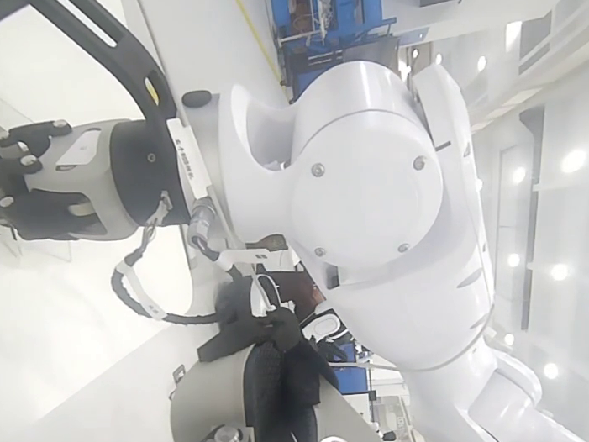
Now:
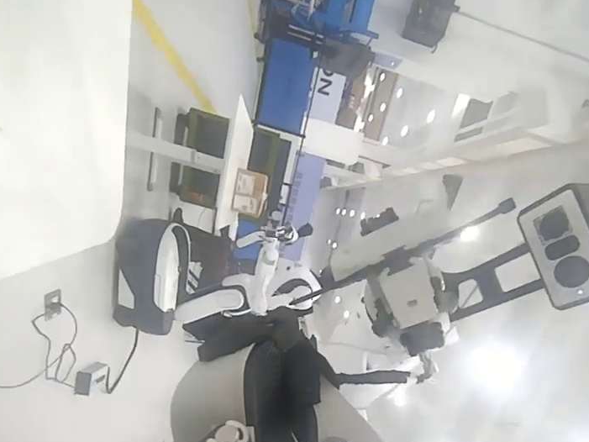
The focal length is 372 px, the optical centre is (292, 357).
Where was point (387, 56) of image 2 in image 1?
[413, 32]
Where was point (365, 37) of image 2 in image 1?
[384, 27]
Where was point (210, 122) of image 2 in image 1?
hidden
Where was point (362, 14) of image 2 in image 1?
[373, 9]
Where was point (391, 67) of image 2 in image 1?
[420, 40]
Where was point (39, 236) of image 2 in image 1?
[131, 325]
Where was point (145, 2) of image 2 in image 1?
hidden
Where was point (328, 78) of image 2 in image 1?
hidden
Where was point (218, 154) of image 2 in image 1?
hidden
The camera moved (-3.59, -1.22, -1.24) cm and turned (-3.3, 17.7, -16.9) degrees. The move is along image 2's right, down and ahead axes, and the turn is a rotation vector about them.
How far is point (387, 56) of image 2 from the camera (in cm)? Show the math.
Same point in image 1: (413, 32)
Lens distortion: small
Corrected for the turn = (413, 32) rotated by (3.3, -17.7, 16.9) degrees = (386, 55)
Parallax in x = 386 - 387 = -1 px, too small to triangulate
Depth by eye ≈ 502.0 cm
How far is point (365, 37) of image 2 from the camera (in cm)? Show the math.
Same point in image 1: (384, 27)
Lens distortion: small
Corrected for the turn = (384, 27) rotated by (3.3, -17.7, 16.9) degrees = (363, 35)
Parallax in x = 363 - 365 = -2 px, too small to triangulate
Depth by eye ≈ 487.8 cm
